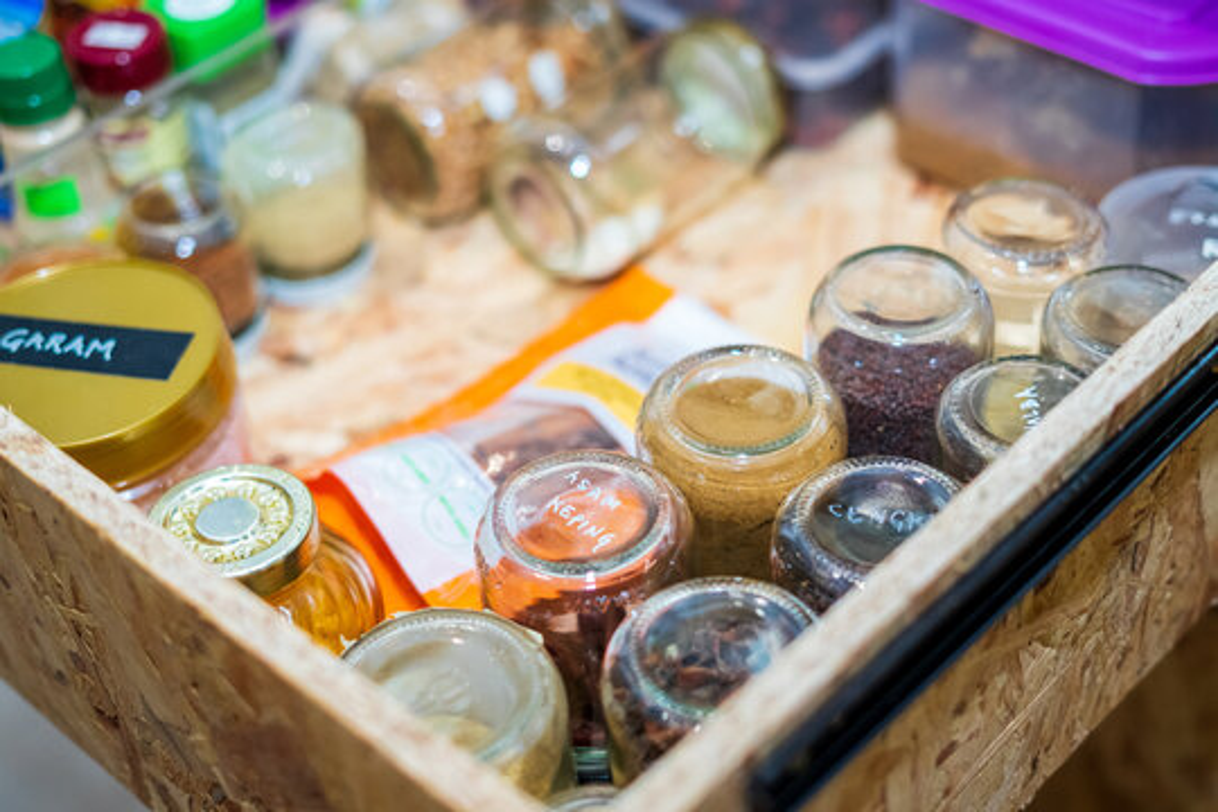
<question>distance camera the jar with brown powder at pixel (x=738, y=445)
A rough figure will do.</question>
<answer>64 cm</answer>
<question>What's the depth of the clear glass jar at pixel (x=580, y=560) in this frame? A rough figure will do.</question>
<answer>61 cm</answer>
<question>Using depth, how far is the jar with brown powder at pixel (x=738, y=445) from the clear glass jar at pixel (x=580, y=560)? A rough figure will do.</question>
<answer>6 cm</answer>
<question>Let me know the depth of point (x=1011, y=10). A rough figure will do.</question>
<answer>82 cm</answer>
